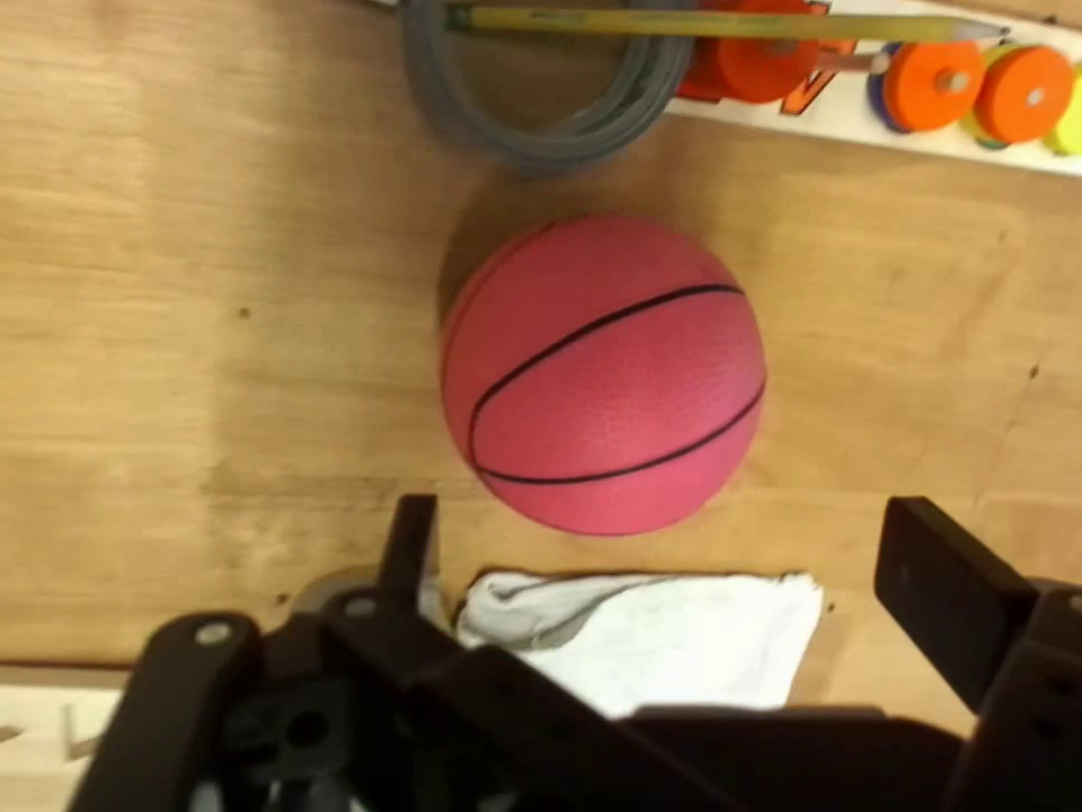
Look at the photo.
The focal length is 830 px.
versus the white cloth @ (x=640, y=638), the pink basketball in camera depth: closer
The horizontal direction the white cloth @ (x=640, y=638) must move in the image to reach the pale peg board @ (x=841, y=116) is right.
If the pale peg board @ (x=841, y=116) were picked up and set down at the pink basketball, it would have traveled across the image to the left.
